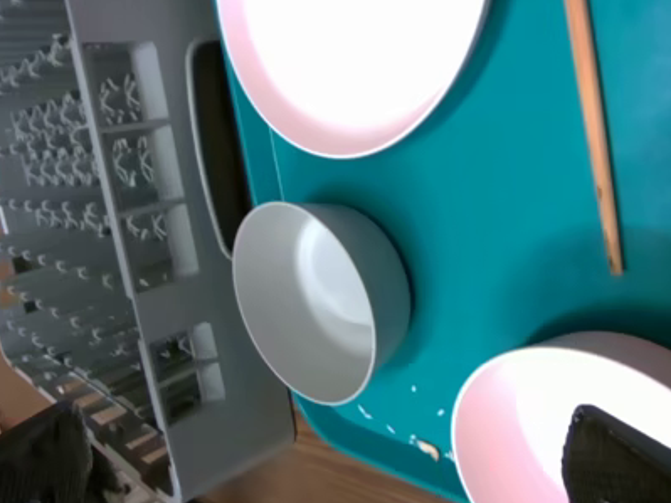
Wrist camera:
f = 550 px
The in-plane displacement between the gripper axis and the white plate @ (352,7) amounts to 1.3 centimeters right and 6.0 centimeters up.
The straight-line distance between the gripper tips and the bowl @ (322,286) is 26.0 centimeters.
Counting only the direction the gripper points, the white plate @ (352,7) is ahead of the jaw tips by 23.6 centimeters.
